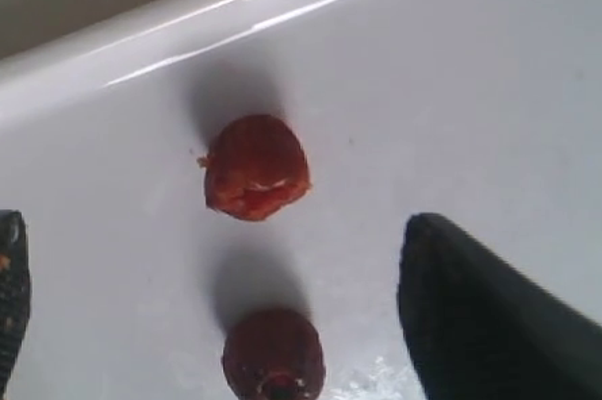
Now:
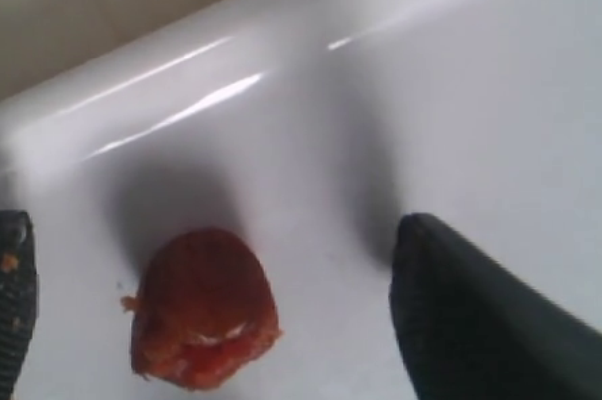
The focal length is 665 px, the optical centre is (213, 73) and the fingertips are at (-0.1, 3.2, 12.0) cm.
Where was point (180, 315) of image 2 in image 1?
[241, 170]
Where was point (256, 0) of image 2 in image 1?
out of view
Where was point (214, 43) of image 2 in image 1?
out of view
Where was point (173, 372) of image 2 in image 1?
[234, 208]
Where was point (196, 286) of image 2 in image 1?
[254, 152]
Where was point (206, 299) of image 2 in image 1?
[260, 160]
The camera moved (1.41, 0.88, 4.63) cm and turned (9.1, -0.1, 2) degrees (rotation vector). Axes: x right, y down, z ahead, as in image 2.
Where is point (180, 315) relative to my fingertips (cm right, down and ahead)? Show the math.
Same point in image 1: (241, 170)
Lens distortion: small
Without the rotation = (241, 170) rotated by (-9.1, 0.1, -2) degrees = (249, 280)
Disparity in x = 249 − 180 = 69 px
Pixels from centre = 249 − 213 = 36 px
Depth = (focal length × move right − pixels from centre × move ahead) / disparity = (665 × 1.41 − 36 × 4.63) / 69 = (937.65 − 166.68) / 69 = 770.97 / 69 = 11.2 cm
Right of the camera = (x − centre x) × depth / focal length = (180 − 213) × 11.2 / 665 = -0.6 cm
Down from the camera = (y − centre y) × depth / focal length = (315 − 73) × 11.2 / 665 = 4.1 cm
From the fingertips = (right, down, depth) − fingertips = (-0.6, 4.1, 11.2) − (-0.1, 3.2, 12.0) = (-0.5, 0.9, -0.8) cm
Would closing now pinch that exact spot? yes
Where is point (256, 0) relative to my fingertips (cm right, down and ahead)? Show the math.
Same point in image 1: out of view, so can't triangulate
Depth by eye ≈ 11.9 cm
Right of the camera = (x − centre x) × depth / focal length = (256 − 213) × 11.9 / 665 = 0.8 cm
Down from the camera = (y − centre y) × depth / focal length = (0 − 73) × 11.9 / 665 = -1.3 cm
From the fingertips = (right, down, depth) − fingertips = (0.8, -1.3, 11.9) − (-0.1, 3.2, 12.0) = (0.9, -4.5, -0.1) cm
Would closing now pinch that exact spot? no
